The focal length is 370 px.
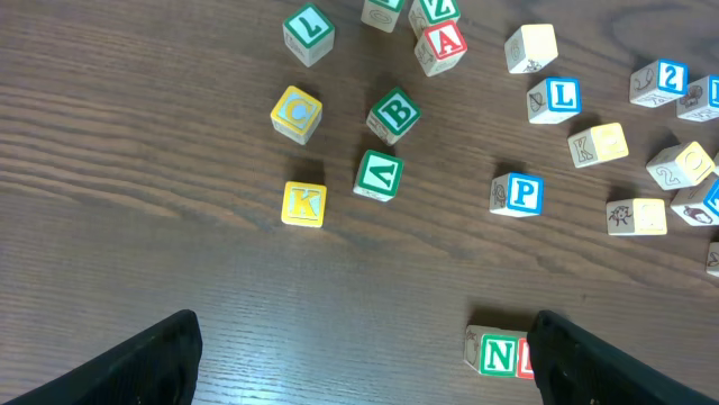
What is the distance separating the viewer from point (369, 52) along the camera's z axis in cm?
32.0

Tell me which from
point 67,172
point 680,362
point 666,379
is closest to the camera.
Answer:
point 666,379

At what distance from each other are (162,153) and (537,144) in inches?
12.65

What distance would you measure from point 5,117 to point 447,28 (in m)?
0.35

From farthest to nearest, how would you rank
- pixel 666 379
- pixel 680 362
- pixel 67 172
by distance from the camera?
pixel 680 362
pixel 67 172
pixel 666 379

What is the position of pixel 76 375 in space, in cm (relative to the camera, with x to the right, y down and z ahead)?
(-4.9, 3.0, 6.2)

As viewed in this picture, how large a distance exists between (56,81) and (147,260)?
159 millimetres

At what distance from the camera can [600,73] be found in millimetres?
348

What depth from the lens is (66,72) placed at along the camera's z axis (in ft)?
0.94

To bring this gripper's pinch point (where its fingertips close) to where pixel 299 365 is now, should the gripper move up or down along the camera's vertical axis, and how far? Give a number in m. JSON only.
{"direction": "down", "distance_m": 0.092}

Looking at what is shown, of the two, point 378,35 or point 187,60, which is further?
point 378,35

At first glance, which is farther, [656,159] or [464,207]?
[656,159]

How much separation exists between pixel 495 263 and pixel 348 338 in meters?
0.14

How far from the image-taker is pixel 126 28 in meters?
0.29

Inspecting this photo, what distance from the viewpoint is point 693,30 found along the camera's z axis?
368mm

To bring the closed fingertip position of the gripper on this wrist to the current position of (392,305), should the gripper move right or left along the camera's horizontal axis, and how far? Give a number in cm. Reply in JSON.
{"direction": "right", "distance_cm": 2.6}

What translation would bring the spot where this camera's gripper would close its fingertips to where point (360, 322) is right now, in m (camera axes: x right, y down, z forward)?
(-0.001, 0.062, 0.198)

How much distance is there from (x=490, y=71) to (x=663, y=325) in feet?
0.91

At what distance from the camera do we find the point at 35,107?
0.28 metres

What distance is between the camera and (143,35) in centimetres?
29.6

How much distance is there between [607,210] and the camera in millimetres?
331

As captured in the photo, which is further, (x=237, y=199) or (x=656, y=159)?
(x=656, y=159)

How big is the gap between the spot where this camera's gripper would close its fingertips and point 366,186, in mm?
187

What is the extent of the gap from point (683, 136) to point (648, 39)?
102 millimetres

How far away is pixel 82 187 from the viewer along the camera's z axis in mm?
277

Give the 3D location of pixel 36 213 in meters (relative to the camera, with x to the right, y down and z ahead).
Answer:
(-0.245, 0.008, 0.271)

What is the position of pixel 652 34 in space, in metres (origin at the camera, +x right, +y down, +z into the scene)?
(0.290, -0.169, 0.361)
